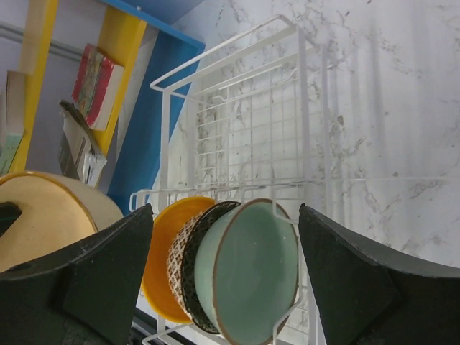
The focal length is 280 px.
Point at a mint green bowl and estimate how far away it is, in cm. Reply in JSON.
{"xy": [246, 261], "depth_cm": 24.1}
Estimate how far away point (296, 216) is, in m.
0.398
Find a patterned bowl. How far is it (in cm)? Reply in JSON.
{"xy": [194, 309], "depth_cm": 22.1}
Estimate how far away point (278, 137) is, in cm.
43.3
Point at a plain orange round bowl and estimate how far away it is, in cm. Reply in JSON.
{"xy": [176, 215], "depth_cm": 28.8}
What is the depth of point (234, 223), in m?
0.220
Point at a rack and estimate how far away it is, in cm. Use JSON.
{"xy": [245, 149], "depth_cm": 47.9}
